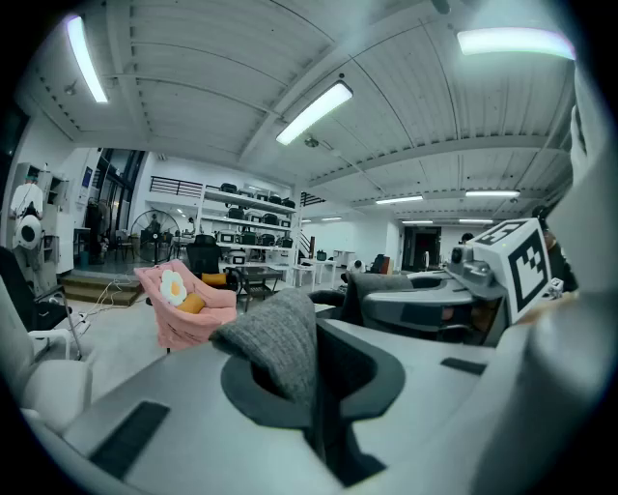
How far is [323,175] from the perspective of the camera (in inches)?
136.88

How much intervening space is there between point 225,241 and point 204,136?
2032 millimetres

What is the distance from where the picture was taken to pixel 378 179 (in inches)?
127.08

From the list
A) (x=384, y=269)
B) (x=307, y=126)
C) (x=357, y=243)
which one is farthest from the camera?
(x=357, y=243)

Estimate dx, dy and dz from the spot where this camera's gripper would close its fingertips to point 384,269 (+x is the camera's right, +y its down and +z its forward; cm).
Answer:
(278.9, 76.3, 489.2)

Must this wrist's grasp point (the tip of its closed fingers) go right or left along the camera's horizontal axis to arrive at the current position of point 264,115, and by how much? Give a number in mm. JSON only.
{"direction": "left", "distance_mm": 656}

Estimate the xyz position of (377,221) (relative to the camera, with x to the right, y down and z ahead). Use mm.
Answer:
(2591, -964, 5218)

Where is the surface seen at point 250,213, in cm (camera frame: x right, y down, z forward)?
(-115.9, -67.6, 274.3)

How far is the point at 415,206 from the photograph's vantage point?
4486 millimetres

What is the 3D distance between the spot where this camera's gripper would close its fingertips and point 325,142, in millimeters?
2460

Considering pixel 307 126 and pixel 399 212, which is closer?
pixel 307 126

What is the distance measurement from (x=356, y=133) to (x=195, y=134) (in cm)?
282.9

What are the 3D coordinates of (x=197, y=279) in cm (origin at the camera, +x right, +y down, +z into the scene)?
(-114.2, 33.6, 126.5)

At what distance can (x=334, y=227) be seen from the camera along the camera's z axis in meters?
6.29

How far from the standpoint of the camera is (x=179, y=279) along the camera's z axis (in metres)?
1.06

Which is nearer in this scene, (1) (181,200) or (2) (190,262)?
(2) (190,262)

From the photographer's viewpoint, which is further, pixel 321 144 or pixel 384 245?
pixel 384 245

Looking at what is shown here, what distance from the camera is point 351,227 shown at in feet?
19.15

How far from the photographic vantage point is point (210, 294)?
1.25 m

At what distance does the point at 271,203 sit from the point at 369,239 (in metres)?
4.11

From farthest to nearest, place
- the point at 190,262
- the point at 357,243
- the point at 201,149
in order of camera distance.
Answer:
the point at 357,243
the point at 201,149
the point at 190,262

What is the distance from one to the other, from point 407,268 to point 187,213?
448.57 inches

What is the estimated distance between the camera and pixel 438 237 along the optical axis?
4932 mm

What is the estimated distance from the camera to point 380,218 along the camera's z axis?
5.12 m

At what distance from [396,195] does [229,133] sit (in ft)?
15.05

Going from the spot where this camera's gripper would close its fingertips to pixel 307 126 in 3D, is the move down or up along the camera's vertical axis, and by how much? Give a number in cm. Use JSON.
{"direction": "up", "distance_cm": 153.0}

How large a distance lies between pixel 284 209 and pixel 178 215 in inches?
287.68
